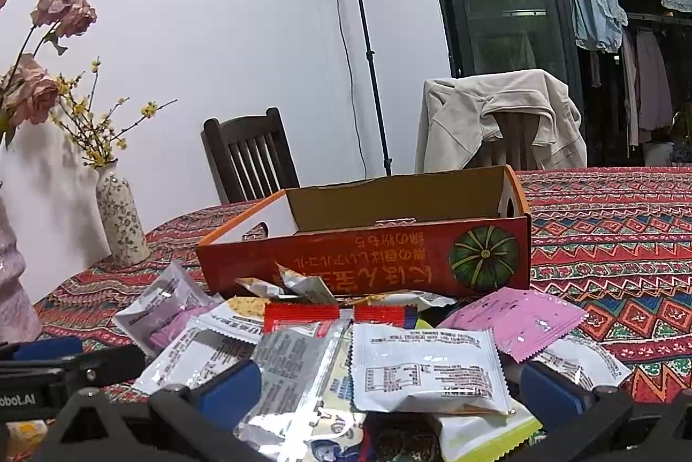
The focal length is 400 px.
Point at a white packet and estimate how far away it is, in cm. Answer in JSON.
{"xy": [427, 375], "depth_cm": 19.7}
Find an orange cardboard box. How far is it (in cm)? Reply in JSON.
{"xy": [369, 259], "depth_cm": 34.1}
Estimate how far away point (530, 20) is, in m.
1.769
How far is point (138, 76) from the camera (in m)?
0.729
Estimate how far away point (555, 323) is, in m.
0.238
